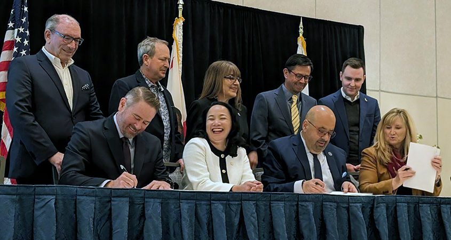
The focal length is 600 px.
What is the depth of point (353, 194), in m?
2.918
